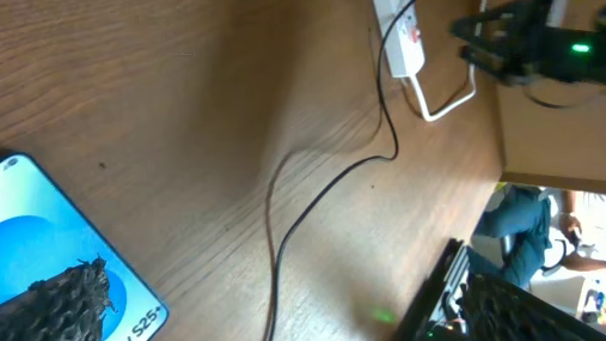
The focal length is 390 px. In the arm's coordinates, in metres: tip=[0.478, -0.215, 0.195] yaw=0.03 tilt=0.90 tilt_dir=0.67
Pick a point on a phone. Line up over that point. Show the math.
Phone: at (0, 236)
Spot straight below the gripper: (60, 213)
Gap right in the image ≈ -0.029 m
Gap up in the image ≈ -0.009 m
Image right, in the arm's axes = (cos(yaw), sin(yaw)) = (cos(0.03), sin(0.03)) = (1.000, 0.030)
Image up, in the arm's axes = (-sin(yaw), cos(yaw)) = (-0.030, 1.000)
Move = gap right × image right + gap up × image up = -0.029 × (1.000, 0.030) + (-0.009) × (-0.030, 1.000) = (-0.029, -0.010) m
Goal = tip + move = (0.478, -0.215) + (-0.029, -0.010) = (0.449, -0.225) m
Length of the move = √((-0.029)² + (-0.010)²) = 0.031 m
Lined up to begin with (within 0.02 m)? 0.031 ≥ 0.02, so no
